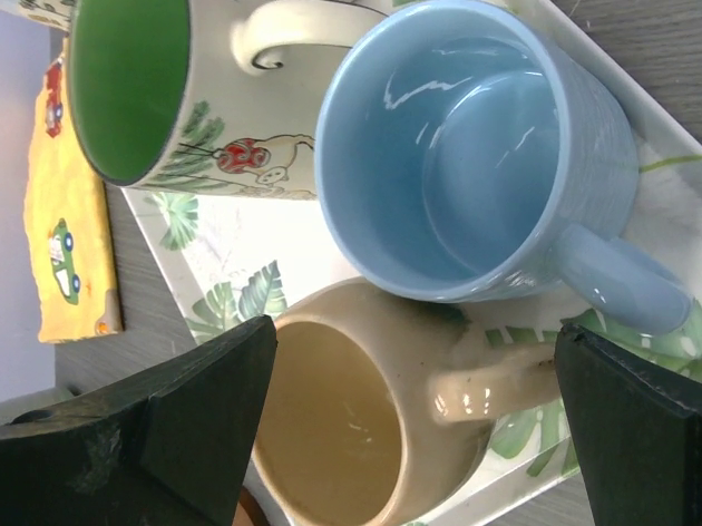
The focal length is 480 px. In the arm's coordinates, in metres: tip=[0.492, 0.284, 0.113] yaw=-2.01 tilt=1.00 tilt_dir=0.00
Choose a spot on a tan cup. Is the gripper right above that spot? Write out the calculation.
Tan cup: at (393, 389)
Where the gripper would land: (520, 311)
Error right in the picture: about -0.007 m
Error up in the picture: about -0.019 m
Picture right, in the arm's axes = (cos(yaw), sin(yaw)) = (cos(-2.01), sin(-2.01)) = (-0.425, -0.905)
Picture up, in the arm's axes = (-sin(yaw), cos(yaw)) = (0.905, -0.425)
Move = error right * picture right + error up * picture up = -0.007 * (-0.425, -0.905) + (-0.019) * (0.905, -0.425) = (-0.014, 0.014) m
Target = tip + move = (0.492, 0.284) + (-0.014, 0.014) = (0.478, 0.298) m
Length of the move = sqrt((-0.014)^2 + 0.014^2) = 0.01980 m
Lined up (within 0.02 m)? 0.01980 < 0.02, so yes
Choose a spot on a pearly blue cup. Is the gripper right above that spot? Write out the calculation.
Pearly blue cup: at (478, 156)
Where the gripper would land: (520, 311)
Error right in the picture: about -0.014 m
Error up in the picture: about 0.071 m
Picture right, in the arm's axes = (cos(yaw), sin(yaw)) = (cos(-2.01), sin(-2.01)) = (-0.425, -0.905)
Picture up, in the arm's axes = (-sin(yaw), cos(yaw)) = (0.905, -0.425)
Move = error right * picture right + error up * picture up = -0.014 * (-0.425, -0.905) + 0.071 * (0.905, -0.425) = (0.070, -0.018) m
Target = tip + move = (0.492, 0.284) + (0.070, -0.018) = (0.562, 0.266) m
Length of the move = sqrt(0.070^2 + (-0.018)^2) = 0.072 m
Lined up (within 0.02 m)? 0.072 >= 0.02, so no
